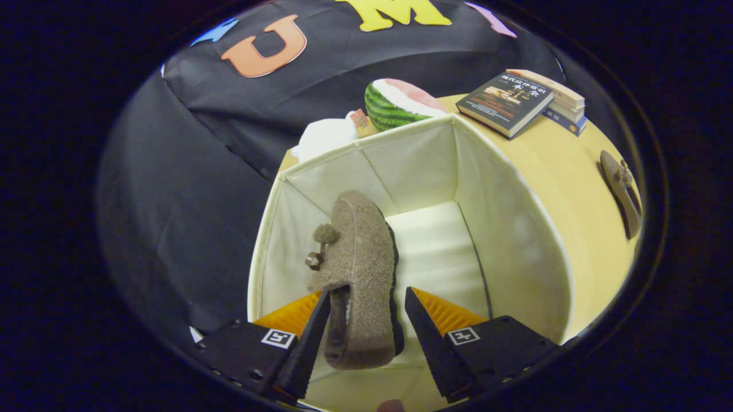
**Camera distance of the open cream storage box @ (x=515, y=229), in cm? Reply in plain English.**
9.2 cm from the camera.

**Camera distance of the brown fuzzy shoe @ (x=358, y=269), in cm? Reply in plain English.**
12.0 cm from the camera.

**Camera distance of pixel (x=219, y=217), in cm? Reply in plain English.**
58.9 cm from the camera.

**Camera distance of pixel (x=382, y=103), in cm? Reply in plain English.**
29.4 cm from the camera.

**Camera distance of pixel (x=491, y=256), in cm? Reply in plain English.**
14.8 cm from the camera.

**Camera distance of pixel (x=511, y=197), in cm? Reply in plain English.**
8.9 cm from the camera.

